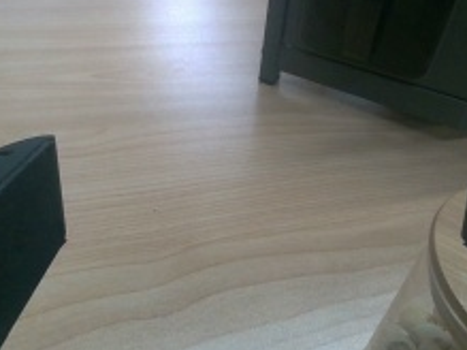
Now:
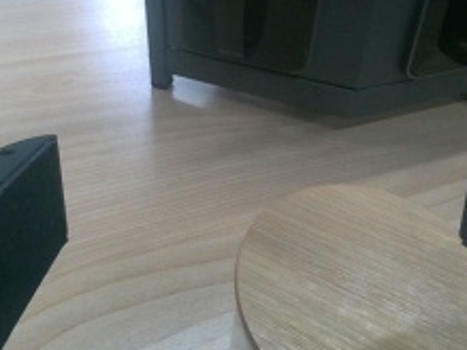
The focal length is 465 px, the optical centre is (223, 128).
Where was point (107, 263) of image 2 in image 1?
[233, 242]
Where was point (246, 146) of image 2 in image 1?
[354, 147]
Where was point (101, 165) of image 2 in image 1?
[218, 150]
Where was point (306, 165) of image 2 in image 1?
[414, 171]
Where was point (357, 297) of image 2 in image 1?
out of view
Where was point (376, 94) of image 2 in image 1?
out of view
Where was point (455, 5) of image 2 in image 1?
out of view
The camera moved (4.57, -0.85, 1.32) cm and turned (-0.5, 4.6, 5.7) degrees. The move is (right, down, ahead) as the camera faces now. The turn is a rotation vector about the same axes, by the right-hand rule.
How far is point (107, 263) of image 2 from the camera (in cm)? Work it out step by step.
Match in image 1: (233, 242)
Lens distortion: small
Corrected for the turn = (233, 242) rotated by (0.5, -4.6, -5.7) degrees = (207, 238)
Parallax in x = 207 - 107 = 100 px
Pixels from centre = 207 - 223 = -16 px
Depth = (focal length * move right - pixels from centre * move ahead) / parallax = (465 * 4.57 - (-16) * 1.32) / 100 = (2125.05 - (-21.12)) / 100 = 2146.17 / 100 = 21.5 cm
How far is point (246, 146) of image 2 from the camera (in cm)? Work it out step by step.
Match in image 1: (354, 147)
Lens distortion: small
Corrected for the turn = (354, 147) rotated by (0.5, -4.6, -5.7) degrees = (316, 132)
Parallax in x = 316 - 246 = 70 px
Pixels from centre = 316 - 223 = 93 px
Depth = (focal length * move right - pixels from centre * move ahead) / parallax = (465 * 4.57 - 93 * 1.32) / 70 = (2125.05 - 122.76) / 70 = 2002.29 / 70 = 28.6 cm
